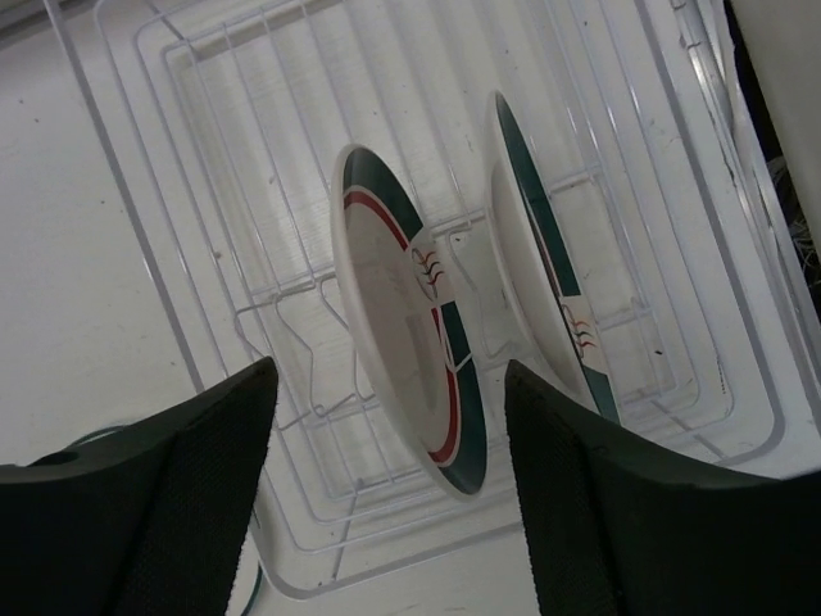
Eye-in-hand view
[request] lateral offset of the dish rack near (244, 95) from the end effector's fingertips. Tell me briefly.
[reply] 12.6 centimeters to the left, approximately.
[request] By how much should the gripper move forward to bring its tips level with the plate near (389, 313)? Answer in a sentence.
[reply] It's 5.8 centimeters.
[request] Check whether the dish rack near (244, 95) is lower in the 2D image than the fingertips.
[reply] No.
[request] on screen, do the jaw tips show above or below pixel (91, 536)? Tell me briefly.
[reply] In the image, the jaw tips are above pixel (91, 536).
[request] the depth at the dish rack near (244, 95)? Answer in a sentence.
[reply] I'd say 39.1 centimeters.
